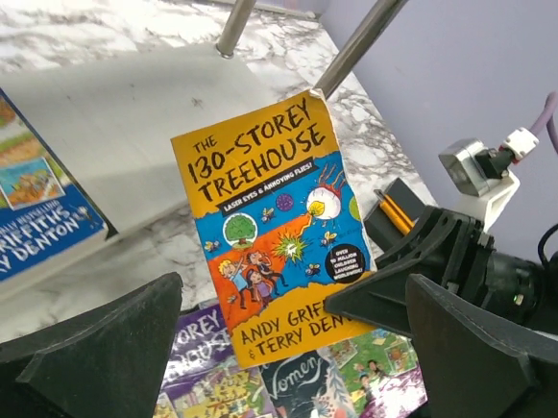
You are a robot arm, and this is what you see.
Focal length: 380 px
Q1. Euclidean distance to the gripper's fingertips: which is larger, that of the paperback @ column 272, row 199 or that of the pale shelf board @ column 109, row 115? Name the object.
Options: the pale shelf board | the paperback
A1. the pale shelf board

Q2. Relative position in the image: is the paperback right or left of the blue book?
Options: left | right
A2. right

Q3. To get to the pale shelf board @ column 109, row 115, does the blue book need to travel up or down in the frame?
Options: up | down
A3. up

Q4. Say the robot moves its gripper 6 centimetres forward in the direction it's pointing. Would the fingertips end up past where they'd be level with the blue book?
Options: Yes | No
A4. No

